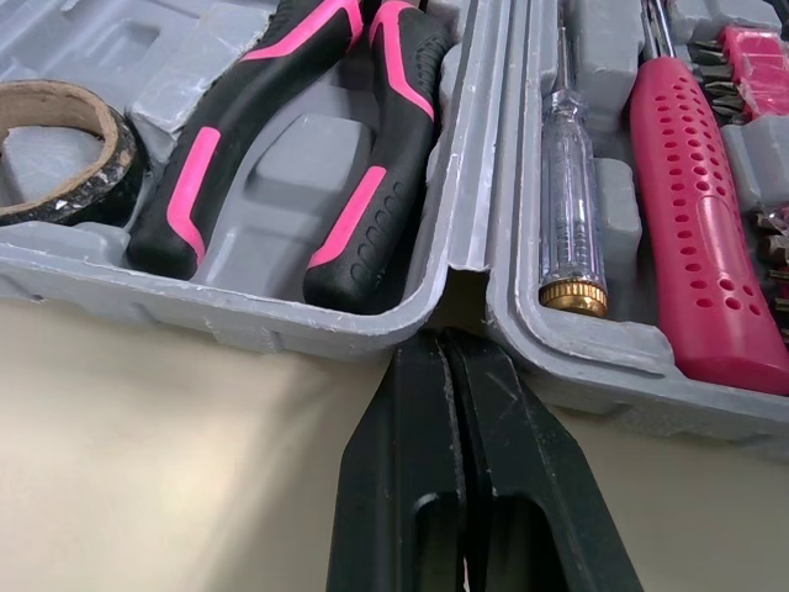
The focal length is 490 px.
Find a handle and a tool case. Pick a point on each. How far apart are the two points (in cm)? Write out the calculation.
Handle: pixel (719, 327), depth: about 8.7 cm
Tool case: pixel (149, 56), depth: about 12.6 cm
Gap in the image plane: about 14.2 cm
Depth gap = 12.6 - 8.7 = 3.9 cm
Total distance = sqrt(gap in the image plane^2 + depth gap^2) = sqrt(14.2^2 + 3.9^2) = 14.7 cm
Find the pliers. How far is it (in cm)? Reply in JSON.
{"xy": [311, 33], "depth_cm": 12.0}
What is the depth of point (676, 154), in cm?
11.3
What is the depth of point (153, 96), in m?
0.106
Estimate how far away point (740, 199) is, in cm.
11.6
